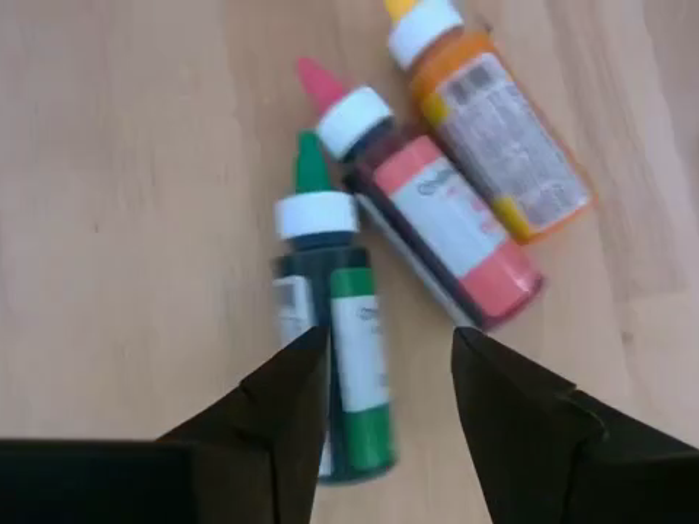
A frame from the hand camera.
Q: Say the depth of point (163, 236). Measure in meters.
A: It's roughly 0.182 meters from the lens.
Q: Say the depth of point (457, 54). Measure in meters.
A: It's roughly 0.173 meters from the lens.
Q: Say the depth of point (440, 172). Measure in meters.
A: It's roughly 0.166 meters from the lens.
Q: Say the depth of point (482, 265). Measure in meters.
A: It's roughly 0.161 meters from the lens.
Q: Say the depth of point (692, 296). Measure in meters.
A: It's roughly 0.205 meters from the lens.
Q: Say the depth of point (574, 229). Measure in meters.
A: It's roughly 0.202 meters from the lens.
